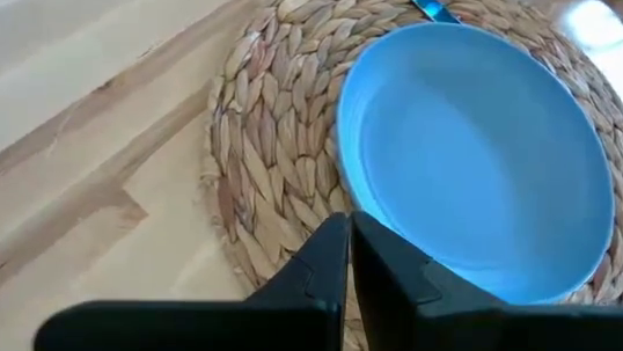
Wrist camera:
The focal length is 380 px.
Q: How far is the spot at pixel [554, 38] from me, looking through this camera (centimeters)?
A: 35.6 centimeters.
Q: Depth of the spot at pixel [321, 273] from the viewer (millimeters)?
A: 70 millimeters.
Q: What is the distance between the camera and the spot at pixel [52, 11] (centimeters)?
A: 25.4 centimeters.
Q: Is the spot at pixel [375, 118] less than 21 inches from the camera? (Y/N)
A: Y.
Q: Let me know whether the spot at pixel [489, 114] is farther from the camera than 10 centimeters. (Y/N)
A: Y.
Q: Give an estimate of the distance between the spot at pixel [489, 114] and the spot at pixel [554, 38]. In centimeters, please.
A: 14.6 centimeters.
